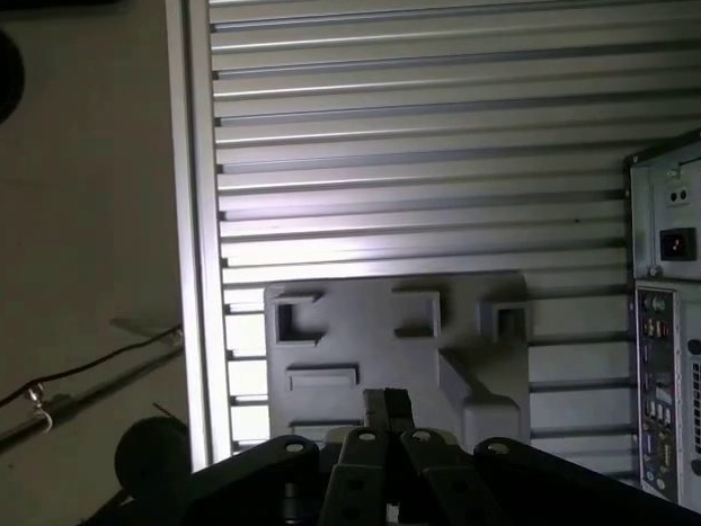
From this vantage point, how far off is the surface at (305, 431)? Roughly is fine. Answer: 0.36 m.
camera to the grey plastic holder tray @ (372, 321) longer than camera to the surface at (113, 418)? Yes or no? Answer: No.
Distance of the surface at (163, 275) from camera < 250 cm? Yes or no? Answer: Yes.
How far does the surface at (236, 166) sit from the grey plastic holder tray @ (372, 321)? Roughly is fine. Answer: 0.18 m.
